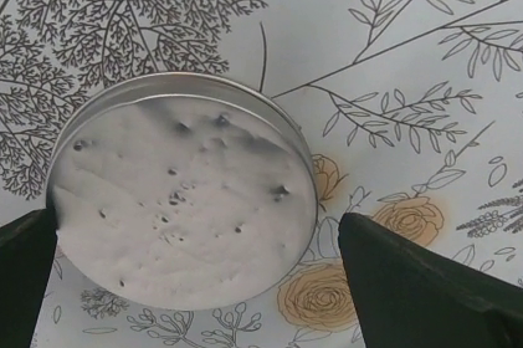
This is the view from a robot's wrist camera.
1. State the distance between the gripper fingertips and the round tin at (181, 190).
Distance is 0.6 in.
